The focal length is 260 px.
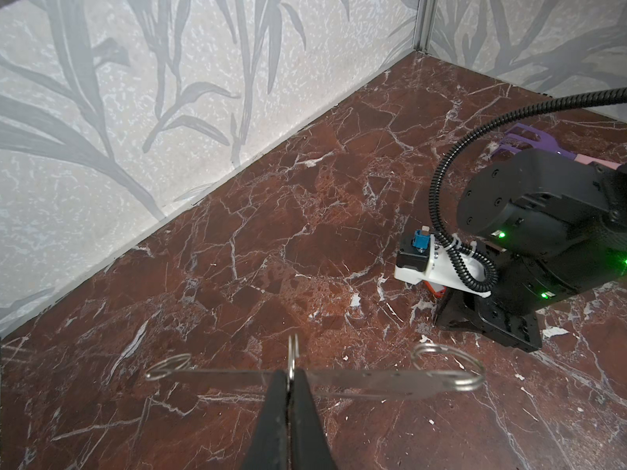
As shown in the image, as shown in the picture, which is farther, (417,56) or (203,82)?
(417,56)

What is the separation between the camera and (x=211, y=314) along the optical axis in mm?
423

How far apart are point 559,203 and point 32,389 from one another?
705 mm

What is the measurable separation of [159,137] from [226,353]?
384 millimetres

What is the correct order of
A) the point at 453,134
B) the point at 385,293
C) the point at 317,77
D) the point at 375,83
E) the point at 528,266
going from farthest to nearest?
the point at 375,83 > the point at 317,77 > the point at 453,134 > the point at 385,293 > the point at 528,266

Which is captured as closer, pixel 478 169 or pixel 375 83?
pixel 478 169

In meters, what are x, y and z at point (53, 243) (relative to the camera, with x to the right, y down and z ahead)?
(-0.486, 0.015, 0.451)

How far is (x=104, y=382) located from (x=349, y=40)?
0.803m

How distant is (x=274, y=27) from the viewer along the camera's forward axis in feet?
1.647

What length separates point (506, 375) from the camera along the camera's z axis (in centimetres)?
34.2

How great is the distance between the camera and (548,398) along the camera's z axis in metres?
0.327

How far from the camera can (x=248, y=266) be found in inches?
18.15

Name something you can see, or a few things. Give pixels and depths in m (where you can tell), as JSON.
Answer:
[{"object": "keys", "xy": [363, 376], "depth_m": 0.353}, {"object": "wire ring", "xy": [292, 351]}]

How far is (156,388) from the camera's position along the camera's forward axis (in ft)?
1.231

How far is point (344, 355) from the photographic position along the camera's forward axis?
371 millimetres

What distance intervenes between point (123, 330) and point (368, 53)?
797mm

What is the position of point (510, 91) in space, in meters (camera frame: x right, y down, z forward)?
(0.413, -0.285, 0.597)

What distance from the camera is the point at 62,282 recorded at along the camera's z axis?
0.497 meters
